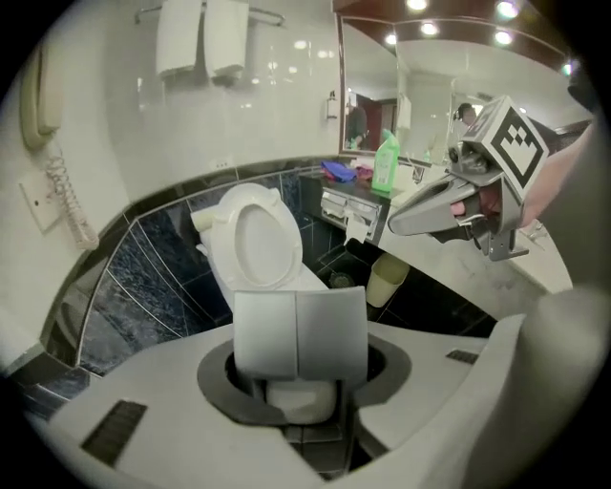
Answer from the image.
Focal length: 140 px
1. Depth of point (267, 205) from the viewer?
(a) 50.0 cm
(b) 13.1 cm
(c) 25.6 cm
a
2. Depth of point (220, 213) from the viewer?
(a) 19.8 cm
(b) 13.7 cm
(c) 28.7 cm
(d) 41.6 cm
d
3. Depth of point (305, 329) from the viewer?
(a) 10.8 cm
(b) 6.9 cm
b
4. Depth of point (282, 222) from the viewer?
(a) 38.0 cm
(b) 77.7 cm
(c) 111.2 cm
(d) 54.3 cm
d
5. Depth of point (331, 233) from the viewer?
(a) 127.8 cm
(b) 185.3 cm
a
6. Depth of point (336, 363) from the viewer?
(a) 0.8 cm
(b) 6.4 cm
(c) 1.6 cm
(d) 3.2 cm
b
